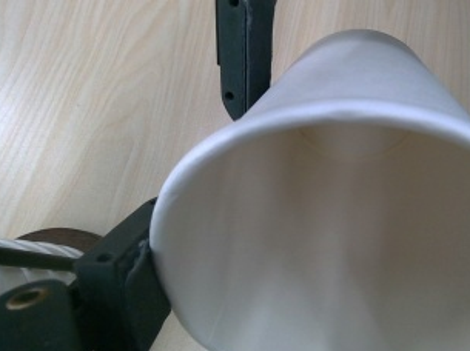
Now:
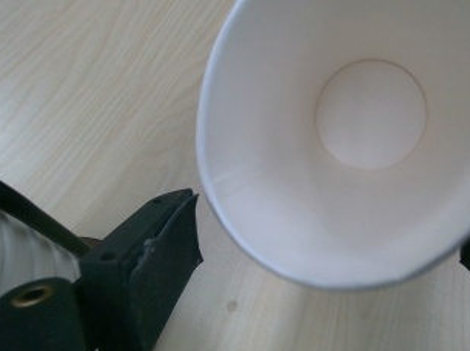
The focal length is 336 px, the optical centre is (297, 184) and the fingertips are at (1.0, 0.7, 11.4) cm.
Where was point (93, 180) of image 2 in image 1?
[55, 164]
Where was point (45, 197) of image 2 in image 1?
[10, 189]
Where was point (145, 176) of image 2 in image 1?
[110, 150]
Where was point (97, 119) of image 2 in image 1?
[46, 92]
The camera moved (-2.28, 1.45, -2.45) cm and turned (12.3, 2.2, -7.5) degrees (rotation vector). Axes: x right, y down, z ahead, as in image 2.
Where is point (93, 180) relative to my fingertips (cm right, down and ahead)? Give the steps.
Match in image 1: (55, 164)
Lens distortion: small
With the camera's turn undone = (55, 164) rotated by (-12.3, -2.2, 7.5) degrees = (35, 203)
Parallax in x = 35 - 93 = -58 px
Pixels from centre = 35 - 297 = -262 px
Depth = (focal length * move right - pixels from centre * move ahead) / parallax = (336 * (-2.28) - (-262) * (-2.45)) / (-58) = (-766.08 - 641.9) / (-58) = -1407.98 / (-58) = 24.3 cm
Right of the camera ≈ -15.0 cm
Down from the camera ≈ -0.3 cm
From the fingertips = (right, down, depth) - fingertips = (-15.0, -0.3, 24.3) - (1.0, 0.7, 11.4) = (-16.0, -1.0, 12.9) cm
Would closing now pinch that exact spot? no
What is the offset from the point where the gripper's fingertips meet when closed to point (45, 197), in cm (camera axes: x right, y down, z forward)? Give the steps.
Match in image 1: (10, 189)
Lens distortion: small
With the camera's turn undone = (10, 189) rotated by (-12.3, -2.2, 7.5) degrees = (-20, 223)
Parallax in x = -20 - 45 = -65 px
Pixels from centre = -20 - 297 = -317 px
Depth = (focal length * move right - pixels from centre * move ahead) / parallax = (336 * (-2.28) - (-317) * (-2.45)) / (-65) = (-766.08 - 776.65) / (-65) = -1542.73 / (-65) = 23.7 cm
Right of the camera ≈ -18.0 cm
Down from the camera ≈ 0.9 cm
From the fingertips = (right, down, depth) - fingertips = (-18.0, 0.9, 23.7) - (1.0, 0.7, 11.4) = (-19.0, 0.2, 12.3) cm
Would closing now pinch that exact spot? no
